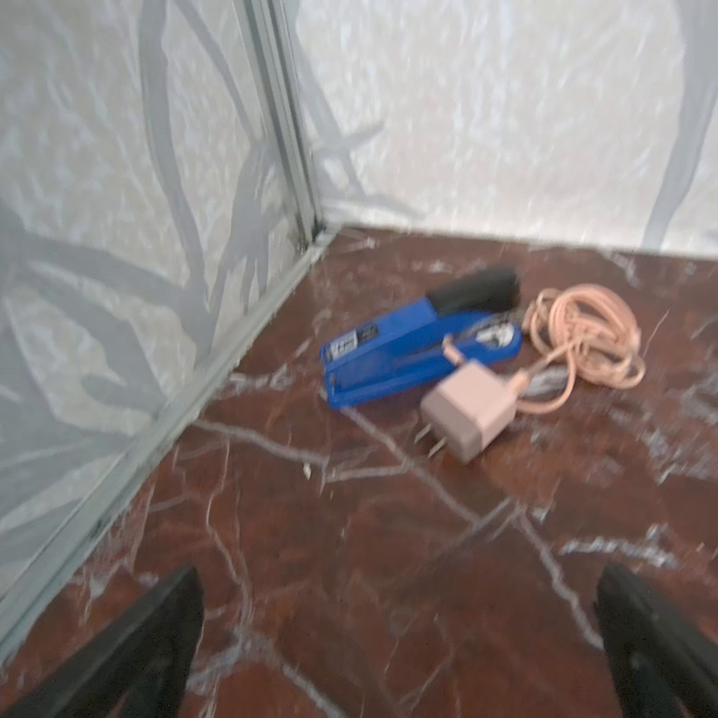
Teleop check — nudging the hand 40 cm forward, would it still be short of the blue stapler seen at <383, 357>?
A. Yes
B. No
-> B
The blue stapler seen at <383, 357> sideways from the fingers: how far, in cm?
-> Left by 0.7 cm
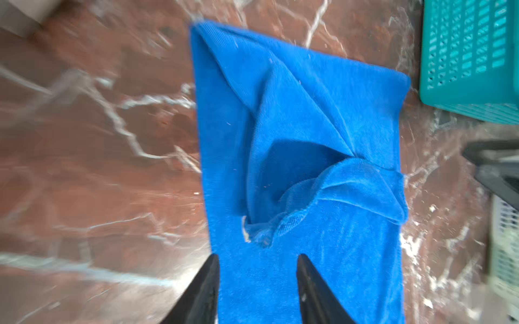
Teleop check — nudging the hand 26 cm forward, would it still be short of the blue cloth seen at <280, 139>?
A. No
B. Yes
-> A
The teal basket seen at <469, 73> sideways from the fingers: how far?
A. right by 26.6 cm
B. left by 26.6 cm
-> A
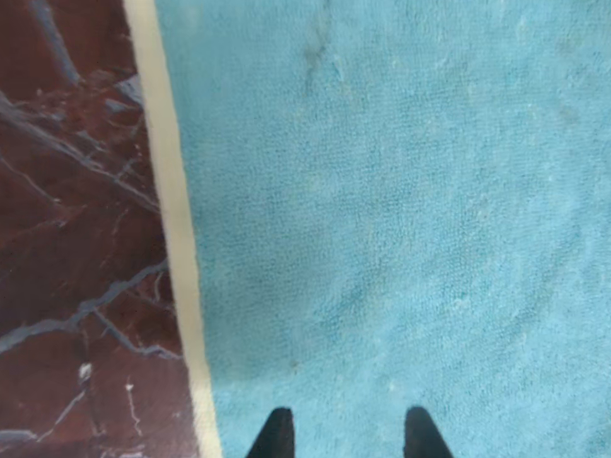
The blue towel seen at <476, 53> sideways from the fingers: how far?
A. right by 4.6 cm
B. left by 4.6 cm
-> A
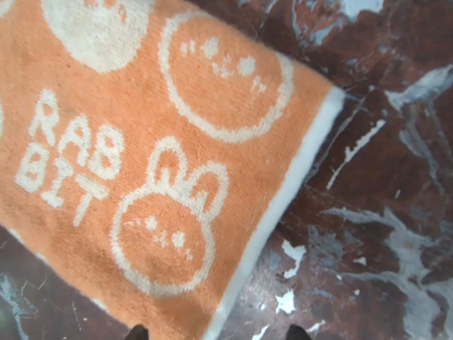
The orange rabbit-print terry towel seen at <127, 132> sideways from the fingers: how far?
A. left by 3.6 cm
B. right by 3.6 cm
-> A
